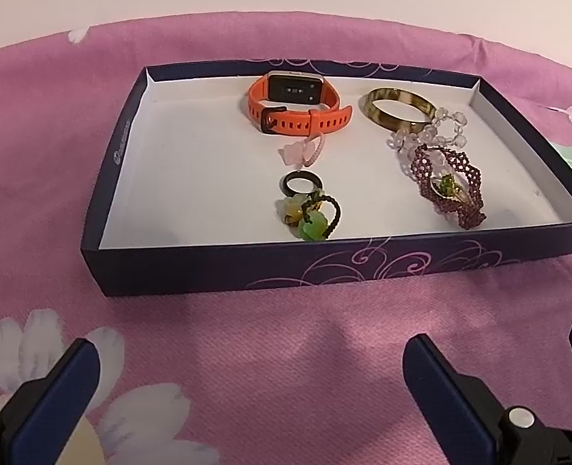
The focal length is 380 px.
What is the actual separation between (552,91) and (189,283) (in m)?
0.526

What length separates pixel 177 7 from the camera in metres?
0.313

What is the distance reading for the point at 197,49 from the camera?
0.327 m

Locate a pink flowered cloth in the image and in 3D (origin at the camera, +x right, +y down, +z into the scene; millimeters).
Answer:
(278, 420), at (-2, 69, 126)

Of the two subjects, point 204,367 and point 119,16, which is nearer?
point 204,367

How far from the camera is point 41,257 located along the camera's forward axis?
16.4 centimetres

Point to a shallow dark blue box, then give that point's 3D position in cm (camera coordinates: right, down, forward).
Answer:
(345,267), at (2.6, 1.5, 16.0)

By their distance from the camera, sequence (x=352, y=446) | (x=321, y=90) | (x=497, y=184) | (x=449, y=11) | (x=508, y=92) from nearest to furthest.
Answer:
(x=352, y=446) → (x=497, y=184) → (x=321, y=90) → (x=449, y=11) → (x=508, y=92)

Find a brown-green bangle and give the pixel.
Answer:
(397, 108)

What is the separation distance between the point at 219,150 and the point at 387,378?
0.163 metres

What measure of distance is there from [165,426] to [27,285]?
10.0cm

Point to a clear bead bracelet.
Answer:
(431, 133)

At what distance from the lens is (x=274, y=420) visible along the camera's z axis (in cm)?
12.6

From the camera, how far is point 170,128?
0.243 meters

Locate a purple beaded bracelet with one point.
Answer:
(449, 185)

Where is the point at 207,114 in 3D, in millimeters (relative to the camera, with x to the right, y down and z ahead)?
(-56, -86, 258)

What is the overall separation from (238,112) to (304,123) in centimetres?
5.5

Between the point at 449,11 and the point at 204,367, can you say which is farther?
the point at 449,11

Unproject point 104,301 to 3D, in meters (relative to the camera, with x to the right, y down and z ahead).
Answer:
(-0.080, 0.031, 0.152)

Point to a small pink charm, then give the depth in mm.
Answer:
[299, 151], 226 mm

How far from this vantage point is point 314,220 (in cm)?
18.3

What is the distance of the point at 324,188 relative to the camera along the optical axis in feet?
0.697

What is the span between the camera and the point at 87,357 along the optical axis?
0.094 m
